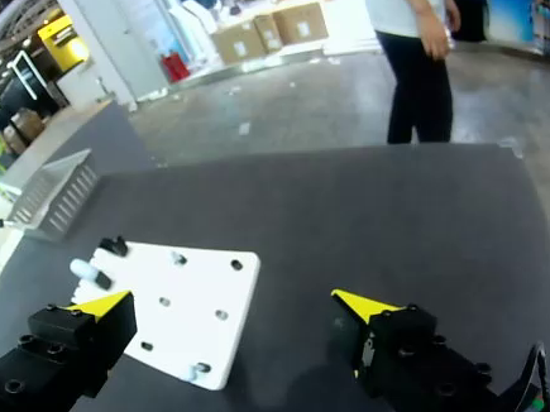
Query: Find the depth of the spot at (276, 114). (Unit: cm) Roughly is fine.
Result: 195 centimeters.
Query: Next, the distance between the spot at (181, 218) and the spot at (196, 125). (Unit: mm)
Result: 2039 millimeters.
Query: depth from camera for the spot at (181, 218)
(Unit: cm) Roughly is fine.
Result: 39 centimeters.
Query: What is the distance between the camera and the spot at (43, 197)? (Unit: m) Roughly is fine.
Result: 0.62 meters.
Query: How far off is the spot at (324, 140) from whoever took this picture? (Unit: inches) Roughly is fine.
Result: 62 inches.
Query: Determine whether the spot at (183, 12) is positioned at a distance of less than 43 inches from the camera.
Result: Nope.
